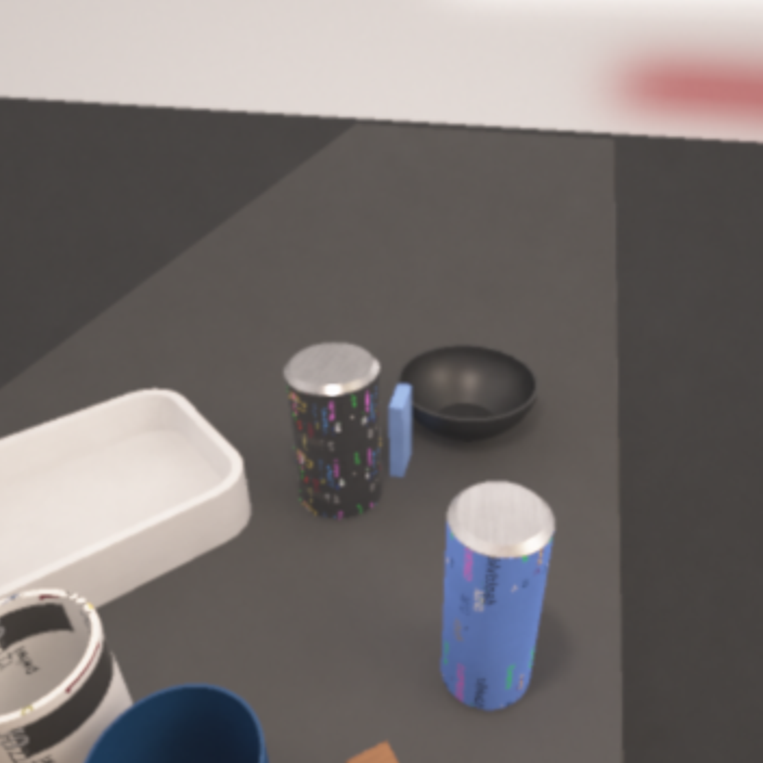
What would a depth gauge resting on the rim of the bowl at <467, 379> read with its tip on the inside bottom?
Approximately 45 mm
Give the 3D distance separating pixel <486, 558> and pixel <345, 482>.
Approximately 196 mm
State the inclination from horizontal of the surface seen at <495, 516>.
Approximately 0 deg
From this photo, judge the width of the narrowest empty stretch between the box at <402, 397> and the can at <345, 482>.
Approximately 11 mm
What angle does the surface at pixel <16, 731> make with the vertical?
Approximately 1 deg
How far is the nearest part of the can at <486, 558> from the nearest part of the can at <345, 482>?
Approximately 131 mm
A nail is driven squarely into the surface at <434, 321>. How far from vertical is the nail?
Approximately 0 deg
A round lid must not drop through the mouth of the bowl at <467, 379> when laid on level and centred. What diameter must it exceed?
Approximately 119 mm
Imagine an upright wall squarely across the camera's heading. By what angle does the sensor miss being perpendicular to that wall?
Approximately 57 deg
